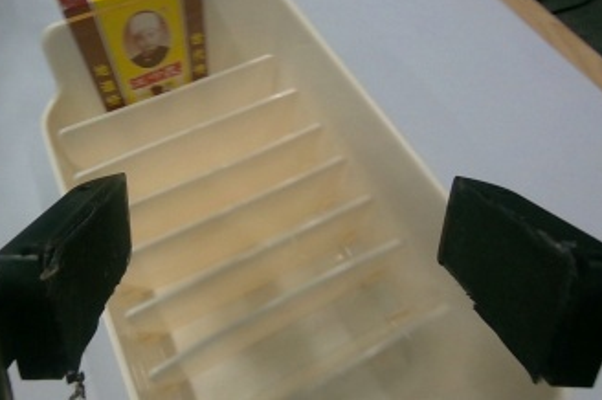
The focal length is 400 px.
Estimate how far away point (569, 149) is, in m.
0.285
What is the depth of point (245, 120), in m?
0.210
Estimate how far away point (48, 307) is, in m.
0.063
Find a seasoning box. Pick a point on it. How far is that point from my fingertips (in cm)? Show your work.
Where the fingertips would meet: at (276, 202), depth ≈ 11.2 cm
Seasoning box: at (131, 0), depth ≈ 16.1 cm
Forward = object depth − fingertip depth = 16.1 − 11.2 = 4.9 cm
Right of the fingertips ≈ -5.5 cm
Down from the fingertips ≈ -7.9 cm
Total distance = √(forward² + right² + down²) = √(4.9² + (-5.5)² + (-7.9)²) = 10.8 cm
